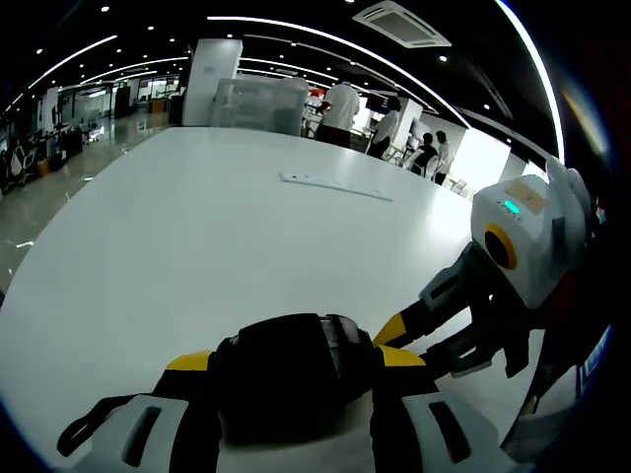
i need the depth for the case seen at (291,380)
The case seen at (291,380) sits about 2.6 inches away.
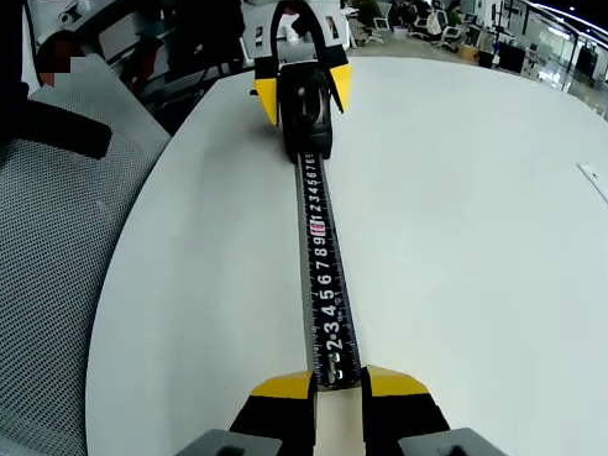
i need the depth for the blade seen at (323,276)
The blade seen at (323,276) sits about 5.9 inches away.
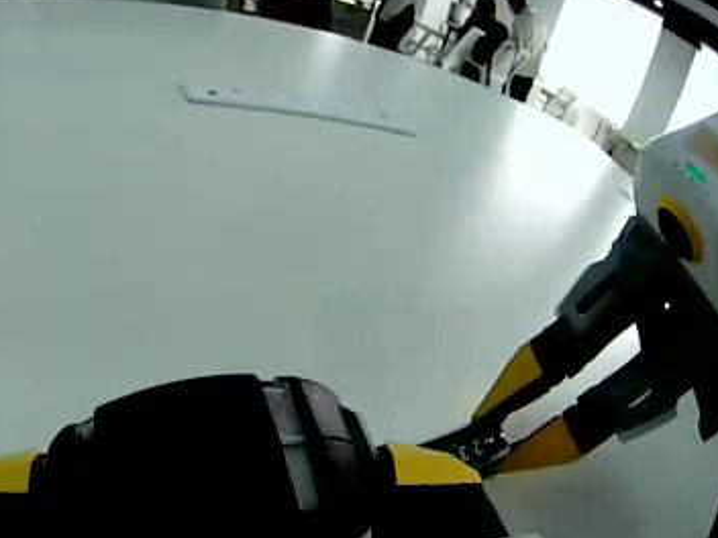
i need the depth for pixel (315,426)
Pixel (315,426) sits about 3.3 inches away.
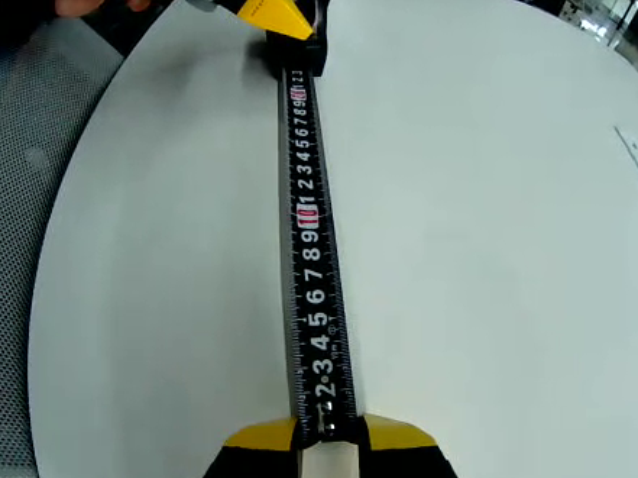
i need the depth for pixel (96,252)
Pixel (96,252) sits about 6.2 inches away.
